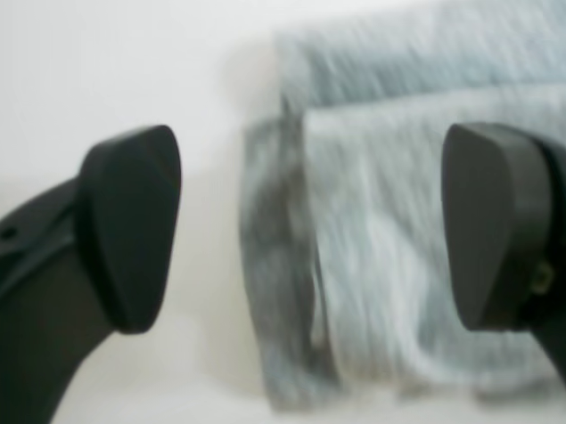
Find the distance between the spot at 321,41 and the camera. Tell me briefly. It's roughly 19.8 cm from the lens.
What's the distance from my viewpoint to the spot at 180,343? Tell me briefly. 25.3 cm or so.
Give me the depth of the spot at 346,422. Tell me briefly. 21.8 cm or so.
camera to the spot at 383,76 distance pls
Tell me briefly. Roughly 19.2 cm from the viewpoint.
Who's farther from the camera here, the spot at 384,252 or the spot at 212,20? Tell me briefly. The spot at 212,20.
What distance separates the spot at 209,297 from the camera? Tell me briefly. 24.3 cm, roughly.
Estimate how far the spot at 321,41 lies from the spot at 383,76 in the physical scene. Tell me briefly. About 3.0 cm.
